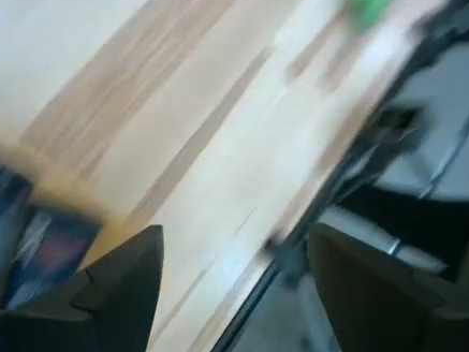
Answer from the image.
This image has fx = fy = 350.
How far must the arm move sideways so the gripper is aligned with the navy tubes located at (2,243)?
Left: 0.127 meters
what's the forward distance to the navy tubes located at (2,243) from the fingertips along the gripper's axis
0.074 meters
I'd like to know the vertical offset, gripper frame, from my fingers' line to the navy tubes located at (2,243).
Down: 0.050 meters
